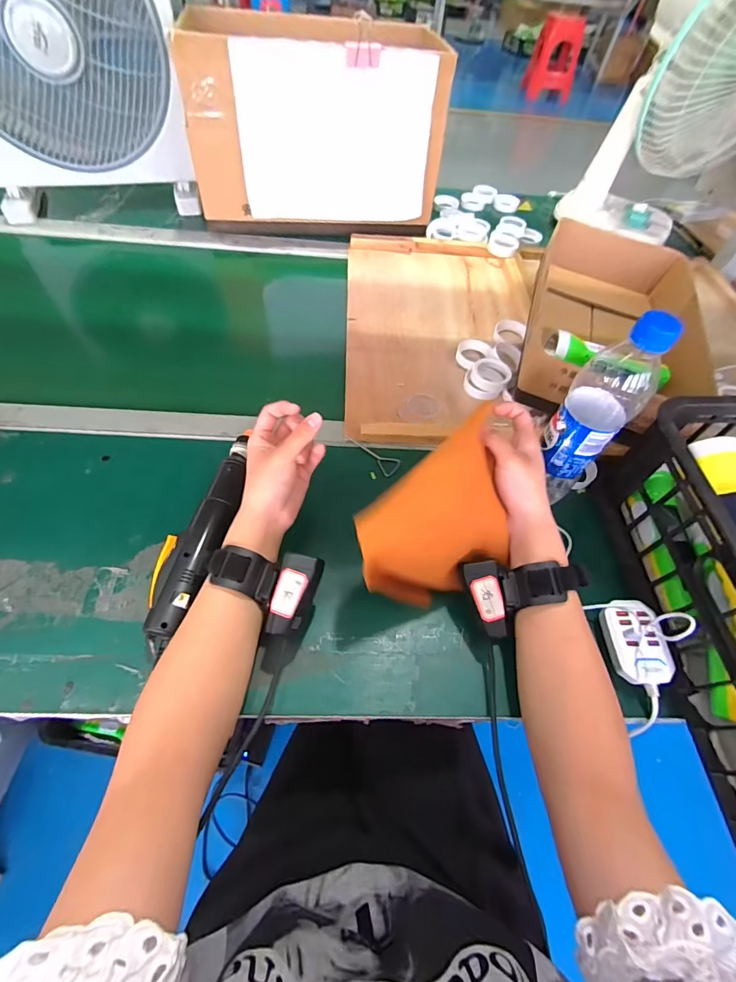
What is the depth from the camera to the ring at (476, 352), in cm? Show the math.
Edge pixels: (455, 354), (493, 354)
True span across the view ≈ 5.7 cm
Span in pixels = 493 − 455 = 38 px
Focal length ≈ 410 px
Distance = focal length × true span ÷ span in pixels = 410 × 5.7 ÷ 38 = 61.5 cm
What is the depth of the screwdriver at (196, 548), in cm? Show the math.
Edge pixels: (246, 434), (146, 643)
True span across the view ≈ 23.9 cm
Span in pixels = √((246 − 146)² + (643 − 434)²) = 232 px
Distance = focal length × true span ÷ span in pixels = 410 × 23.9 ÷ 232 = 42.2 cm
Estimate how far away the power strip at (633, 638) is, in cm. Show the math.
Edge pixels: (622, 601), (650, 686)
True span across the view ≈ 8.6 cm
Span in pixels = √((650 − 622)² + (686 − 601)²) = 89 px
Distance = focal length × true span ÷ span in pixels = 410 × 8.6 ÷ 89 = 39.6 cm
